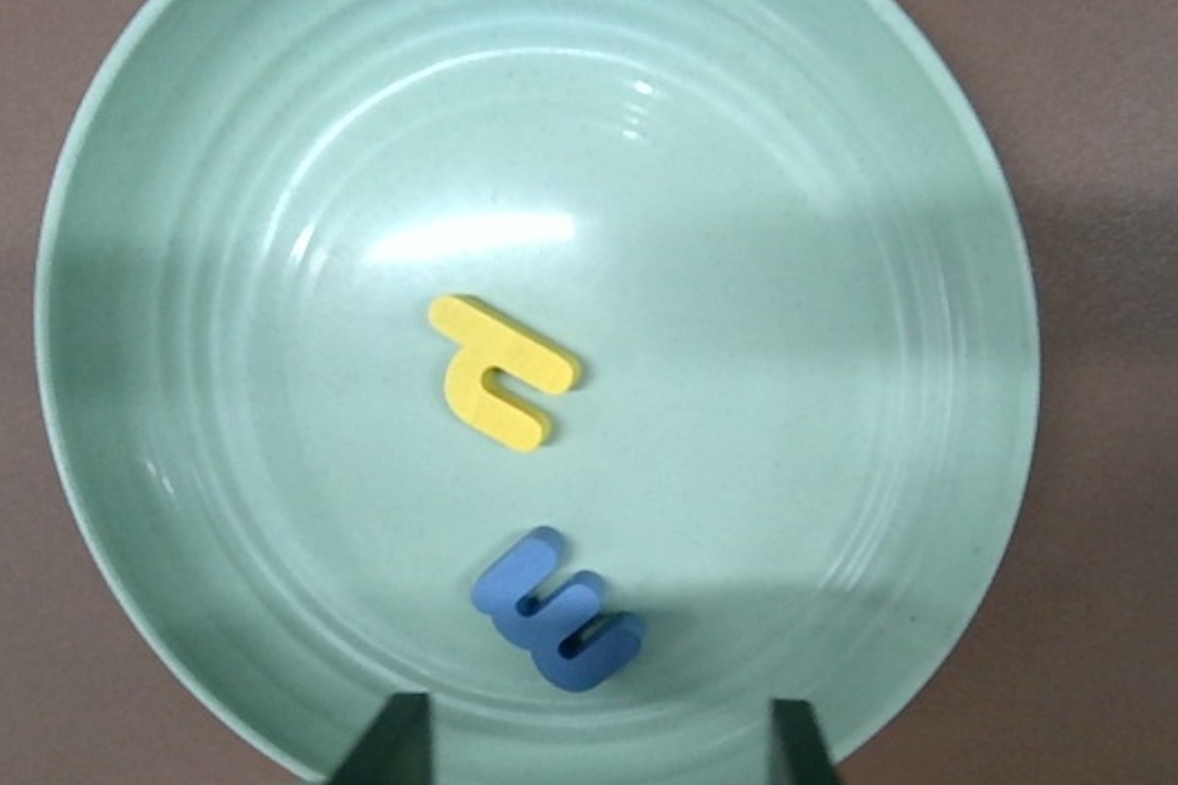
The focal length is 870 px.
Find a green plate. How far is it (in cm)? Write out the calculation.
Location: (226, 157)
Endpoints: (39, 370), (1038, 370)
Size in the image = 1038 - 39 = 999 px
Real size ≈ 19.7 cm
Depth = focal length * real size / size in the image = 870 * 19.7 / 999 = 17.2 cm
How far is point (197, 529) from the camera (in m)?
0.196
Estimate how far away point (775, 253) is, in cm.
17.8
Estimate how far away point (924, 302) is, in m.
0.169
